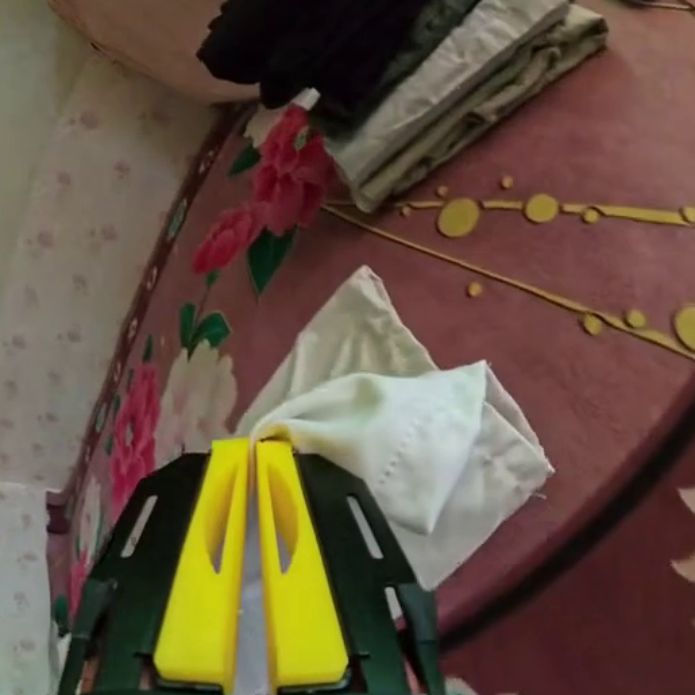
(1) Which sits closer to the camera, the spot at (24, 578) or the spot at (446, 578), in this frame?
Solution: The spot at (446, 578)
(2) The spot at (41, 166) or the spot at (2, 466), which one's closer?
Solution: The spot at (41, 166)
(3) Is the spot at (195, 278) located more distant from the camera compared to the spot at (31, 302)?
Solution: Nope
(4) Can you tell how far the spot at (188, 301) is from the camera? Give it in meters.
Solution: 1.11m
